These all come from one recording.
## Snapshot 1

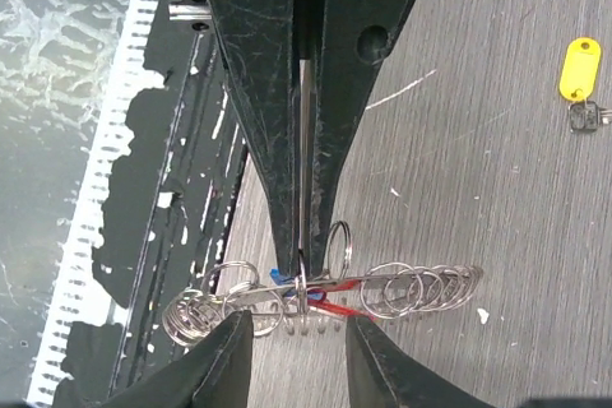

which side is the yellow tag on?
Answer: Right.
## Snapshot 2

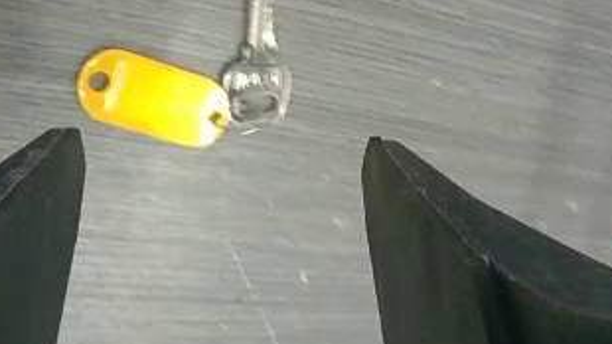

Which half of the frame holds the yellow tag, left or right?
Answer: Left.
